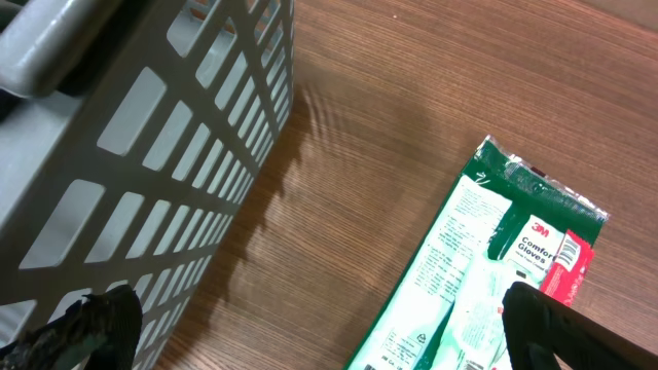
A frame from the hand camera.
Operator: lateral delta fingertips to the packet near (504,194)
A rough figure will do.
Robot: 7 in to the right
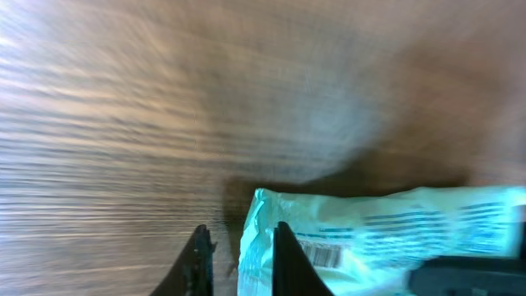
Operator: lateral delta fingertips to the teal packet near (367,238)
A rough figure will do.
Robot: 2 in to the right
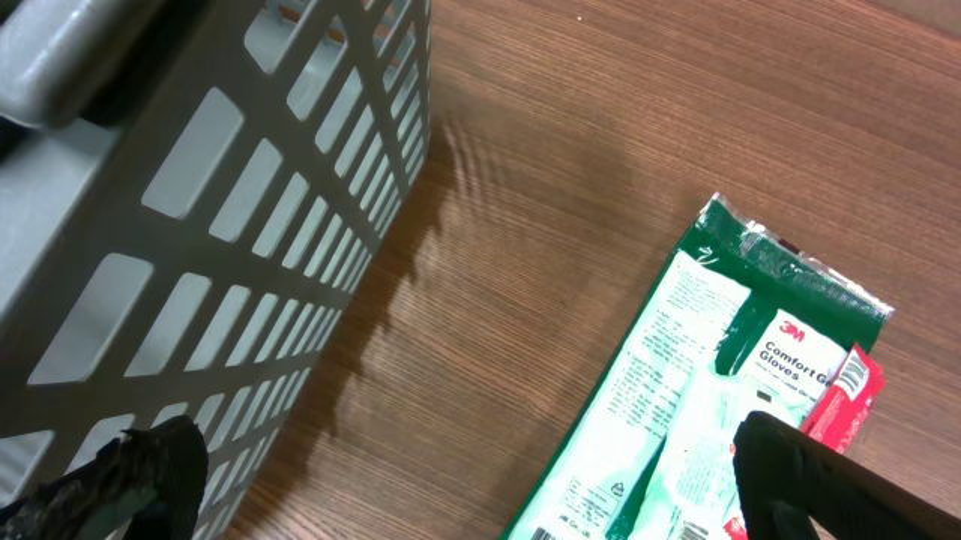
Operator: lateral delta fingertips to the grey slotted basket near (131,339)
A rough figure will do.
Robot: 3 in to the left
